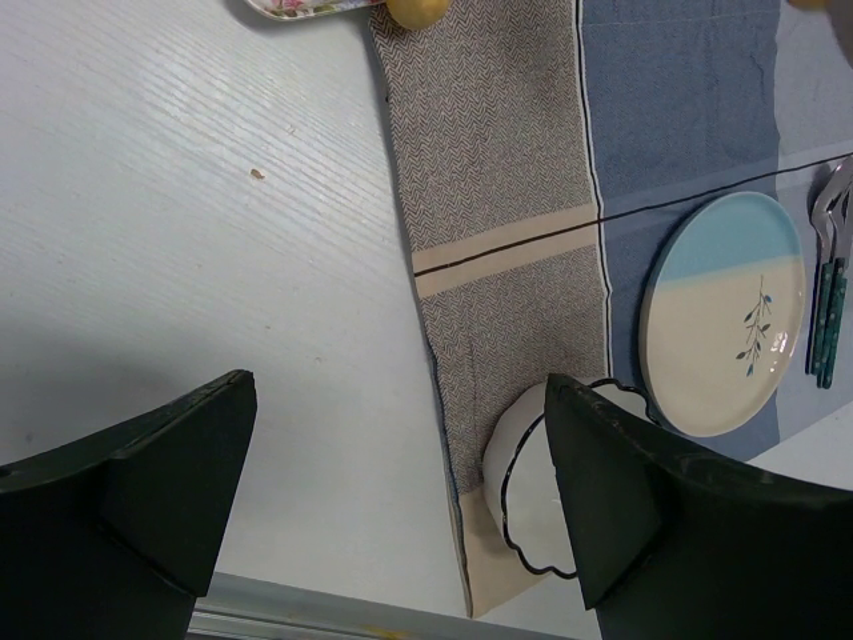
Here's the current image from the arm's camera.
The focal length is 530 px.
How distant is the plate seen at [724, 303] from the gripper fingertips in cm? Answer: 39.6
